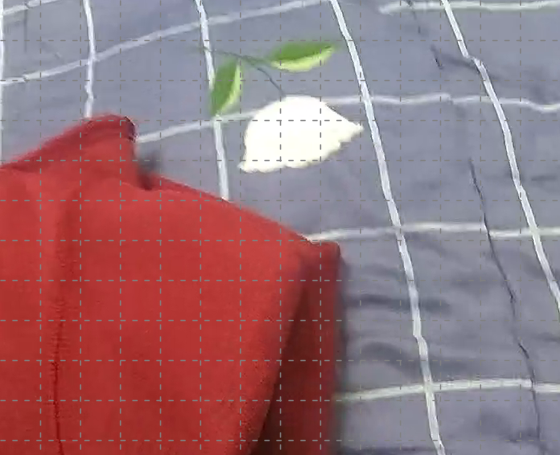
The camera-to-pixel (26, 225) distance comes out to 0.243 metres.
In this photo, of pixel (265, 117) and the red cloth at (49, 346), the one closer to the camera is the red cloth at (49, 346).
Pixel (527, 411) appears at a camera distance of 0.202 metres.
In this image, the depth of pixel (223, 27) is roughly 0.306 metres.
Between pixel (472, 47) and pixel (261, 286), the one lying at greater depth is pixel (472, 47).
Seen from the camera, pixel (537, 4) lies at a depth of 0.277 metres.
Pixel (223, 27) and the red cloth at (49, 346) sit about 0.186 metres from each other.
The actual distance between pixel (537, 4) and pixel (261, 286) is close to 0.212 metres.
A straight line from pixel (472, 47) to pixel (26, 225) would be 0.221 metres long.
